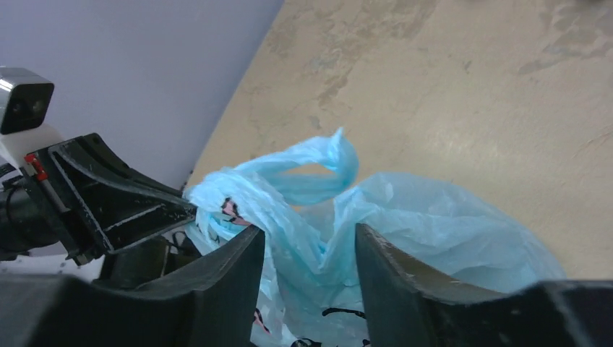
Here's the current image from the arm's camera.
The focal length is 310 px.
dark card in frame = no
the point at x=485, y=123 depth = 31.2 cm
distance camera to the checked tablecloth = not found
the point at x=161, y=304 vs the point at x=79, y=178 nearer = the point at x=161, y=304
